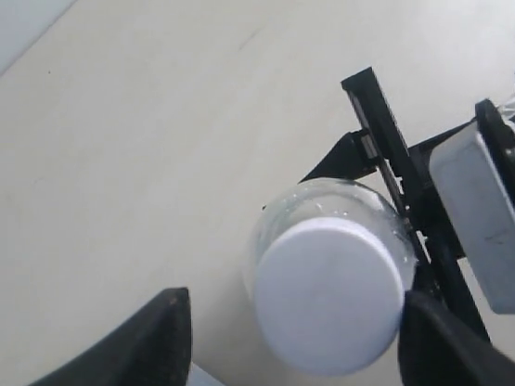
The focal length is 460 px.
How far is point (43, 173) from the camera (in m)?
0.348
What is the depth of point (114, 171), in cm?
35.1
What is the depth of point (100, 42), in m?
0.383
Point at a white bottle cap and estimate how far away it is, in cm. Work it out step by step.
Pixel: (328, 289)
Edges: (329, 217), (329, 375)
Apparent size = 375 - 217 = 158 px
Real size: about 4.0 cm
Depth = focal length * real size / apparent size = 460 * 4.0 / 158 = 11.6 cm
